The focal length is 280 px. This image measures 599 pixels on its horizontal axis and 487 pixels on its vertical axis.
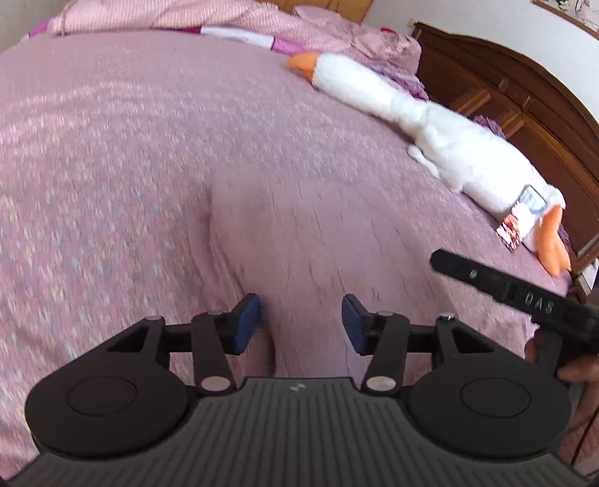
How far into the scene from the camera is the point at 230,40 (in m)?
0.836

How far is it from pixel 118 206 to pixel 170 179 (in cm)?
6.7

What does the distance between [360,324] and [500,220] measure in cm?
70.1

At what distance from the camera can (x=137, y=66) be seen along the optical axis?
0.436 metres

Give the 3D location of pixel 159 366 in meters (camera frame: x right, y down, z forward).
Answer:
(-0.037, 0.034, 0.061)

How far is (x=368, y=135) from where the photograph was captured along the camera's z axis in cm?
57.1

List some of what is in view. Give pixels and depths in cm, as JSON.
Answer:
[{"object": "white plush goose", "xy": [430, 127], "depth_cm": 58.5}]

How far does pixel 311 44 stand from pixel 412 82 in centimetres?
58.7

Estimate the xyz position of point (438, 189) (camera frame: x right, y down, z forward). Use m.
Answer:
(0.297, -0.100, 0.553)

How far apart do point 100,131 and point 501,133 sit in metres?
1.533

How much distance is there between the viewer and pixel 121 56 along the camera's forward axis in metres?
0.447

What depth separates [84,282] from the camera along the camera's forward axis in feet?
0.538

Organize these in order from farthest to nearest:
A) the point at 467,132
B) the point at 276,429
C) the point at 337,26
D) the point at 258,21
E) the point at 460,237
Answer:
1. the point at 337,26
2. the point at 258,21
3. the point at 467,132
4. the point at 460,237
5. the point at 276,429

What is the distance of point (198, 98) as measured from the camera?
415 mm

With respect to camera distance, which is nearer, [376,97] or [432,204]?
[432,204]

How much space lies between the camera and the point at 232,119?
404 mm

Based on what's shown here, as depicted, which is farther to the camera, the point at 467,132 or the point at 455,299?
the point at 467,132

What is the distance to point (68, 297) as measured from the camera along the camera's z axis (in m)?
0.151
